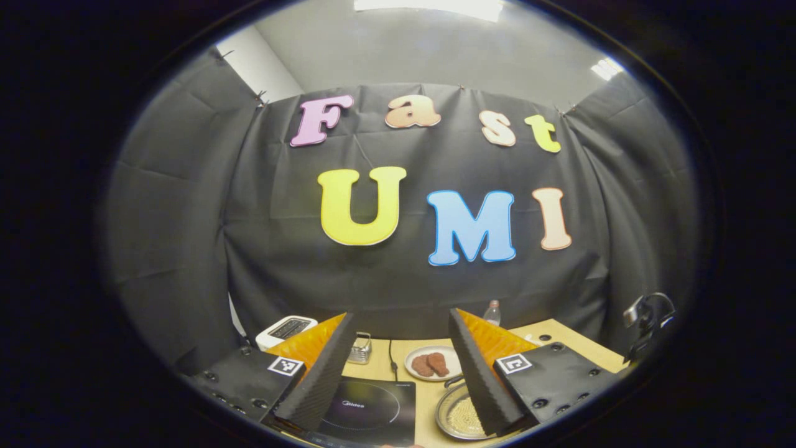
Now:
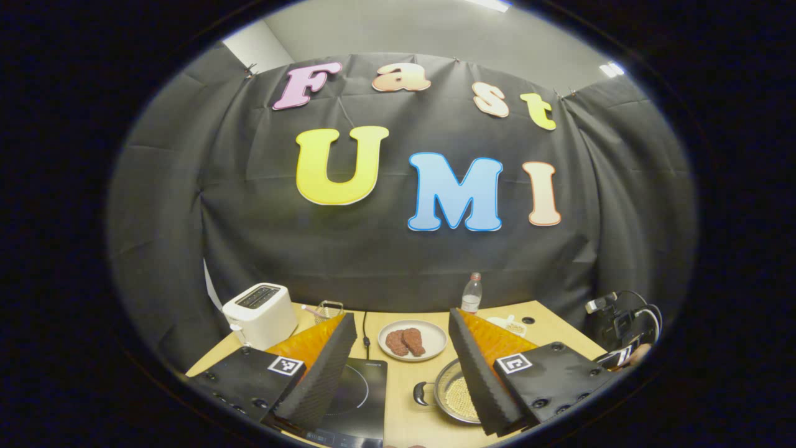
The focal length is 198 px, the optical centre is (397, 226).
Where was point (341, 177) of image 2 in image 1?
[364, 219]
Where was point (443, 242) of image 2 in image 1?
[461, 274]
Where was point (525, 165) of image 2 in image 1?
[534, 193]
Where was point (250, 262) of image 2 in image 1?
[278, 296]
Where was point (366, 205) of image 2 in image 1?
[389, 244]
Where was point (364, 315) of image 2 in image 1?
[390, 342]
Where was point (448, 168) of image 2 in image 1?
[463, 205]
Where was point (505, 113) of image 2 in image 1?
[512, 141]
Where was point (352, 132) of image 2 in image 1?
[371, 173]
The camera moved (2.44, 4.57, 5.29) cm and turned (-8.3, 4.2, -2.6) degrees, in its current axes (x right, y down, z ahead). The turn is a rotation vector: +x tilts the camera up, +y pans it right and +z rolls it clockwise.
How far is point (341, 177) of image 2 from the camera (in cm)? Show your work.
Same point in image 1: (364, 219)
Lens distortion: too large to triangulate
Estimated depth ≈ 67.4 cm
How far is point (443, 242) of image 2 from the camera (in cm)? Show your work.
Same point in image 1: (461, 274)
Lens distortion: too large to triangulate
Estimated depth ≈ 68.2 cm
